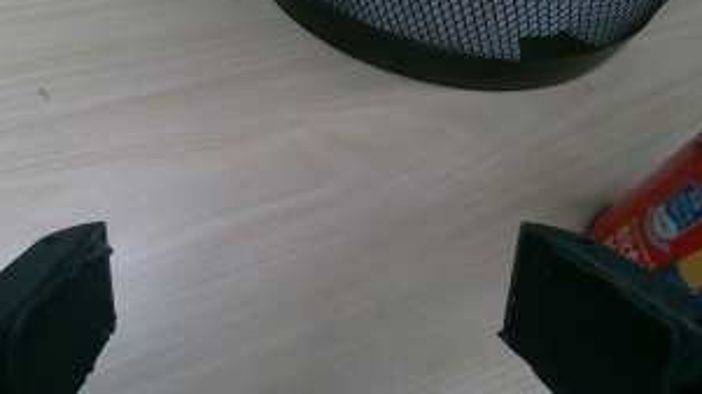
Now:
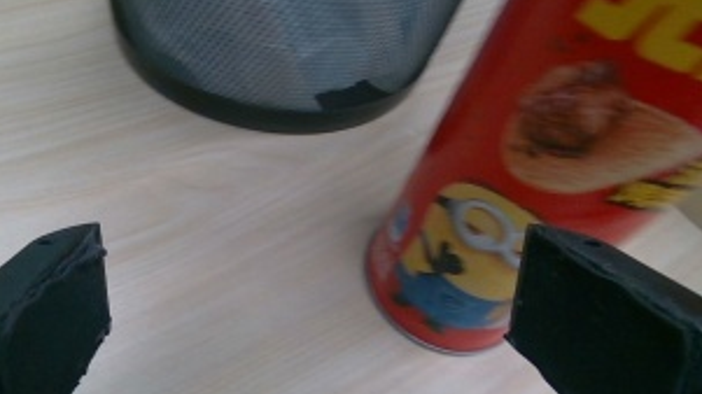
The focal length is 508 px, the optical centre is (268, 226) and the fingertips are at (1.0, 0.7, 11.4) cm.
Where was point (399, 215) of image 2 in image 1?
[677, 205]
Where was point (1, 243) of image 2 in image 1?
[122, 196]
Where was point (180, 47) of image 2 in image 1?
out of view
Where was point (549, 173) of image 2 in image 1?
out of view
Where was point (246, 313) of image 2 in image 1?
[425, 312]
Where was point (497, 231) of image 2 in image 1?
out of view
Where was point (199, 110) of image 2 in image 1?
[356, 54]
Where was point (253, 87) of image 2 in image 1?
[438, 24]
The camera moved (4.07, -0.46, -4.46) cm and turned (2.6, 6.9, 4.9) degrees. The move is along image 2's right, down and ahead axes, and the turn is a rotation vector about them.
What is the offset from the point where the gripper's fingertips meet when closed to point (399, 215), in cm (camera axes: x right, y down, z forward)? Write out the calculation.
In image 1: (677, 205)
Lens distortion: small
Without the rotation = (677, 205) rotated by (-2.6, -6.9, -4.9) degrees = (582, 199)
Shift in x = 582 - 399 = 183 px
Pixels from centre = 582 - 268 = 314 px
Depth = (focal length · move right - pixels from centre · move ahead) / shift = (508 · 4.07 - 314 · (-4.46)) / 183 = (2067.56 - (-1400.44)) / 183 = 3468 / 183 = 19.0 cm
Right of the camera = (x - centre x) · depth / focal length = (399 - 268) · 19.0 / 508 = 4.9 cm
Down from the camera = (y - centre y) · depth / focal length = (215 - 226) · 19.0 / 508 = -0.4 cm
From the fingertips = (right, down, depth) - fingertips = (4.9, -0.4, 19.0) - (1.0, 0.7, 11.4) = (3.9, -1.1, 7.6) cm
Between the fingers? no
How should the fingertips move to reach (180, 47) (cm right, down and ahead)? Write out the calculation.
In image 1: out of view, so can't triangulate
Depth by eye ≈ 23.2 cm
Right of the camera = (x - centre x) · depth / focal length = (180 - 268) · 23.2 / 508 = -4.0 cm
Down from the camera = (y - centre y) · depth / focal length = (47 - 226) · 23.2 / 508 = -8.2 cm
From the fingertips = (right, down, depth) - fingertips = (-4.0, -8.2, 23.2) - (1.0, 0.7, 11.4) = (-5.0, -8.9, 11.8) cm
Between the fingers? no
